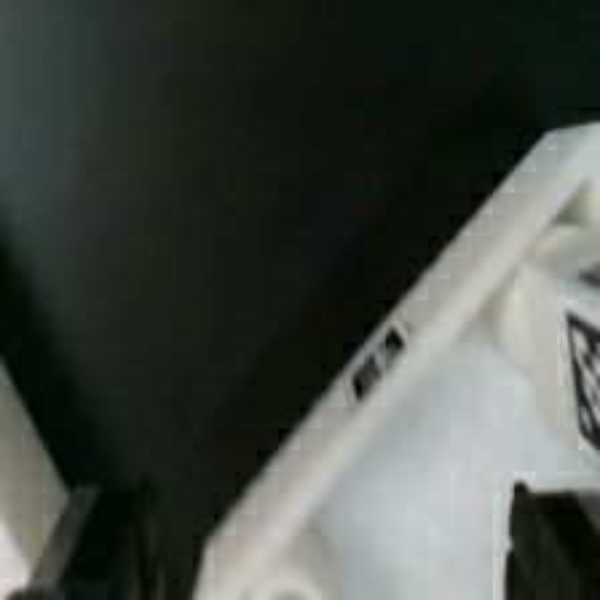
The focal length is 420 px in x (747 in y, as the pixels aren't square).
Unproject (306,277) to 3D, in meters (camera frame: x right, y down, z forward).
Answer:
(0.001, -0.004, 0.167)

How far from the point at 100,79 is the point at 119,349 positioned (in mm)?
59

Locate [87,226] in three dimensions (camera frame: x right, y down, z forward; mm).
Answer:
(-84, -15, 165)

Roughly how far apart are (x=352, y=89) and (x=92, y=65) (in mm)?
98

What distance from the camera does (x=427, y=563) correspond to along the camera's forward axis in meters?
0.173

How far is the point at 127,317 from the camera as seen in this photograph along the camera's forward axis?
0.168m

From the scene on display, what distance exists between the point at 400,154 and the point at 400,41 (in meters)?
0.024

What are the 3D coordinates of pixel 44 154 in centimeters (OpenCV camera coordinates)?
(-10.0, -3.0, 16.3)

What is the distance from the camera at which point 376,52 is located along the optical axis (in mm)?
161

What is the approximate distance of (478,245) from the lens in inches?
5.96

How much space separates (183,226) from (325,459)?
2.95 inches

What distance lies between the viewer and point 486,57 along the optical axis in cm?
16.2

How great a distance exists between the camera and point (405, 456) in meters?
0.169

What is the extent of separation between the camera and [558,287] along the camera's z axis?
120 millimetres

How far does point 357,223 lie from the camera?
165 millimetres

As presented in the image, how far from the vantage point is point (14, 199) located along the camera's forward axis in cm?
16.4

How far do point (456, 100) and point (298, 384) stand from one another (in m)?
0.087
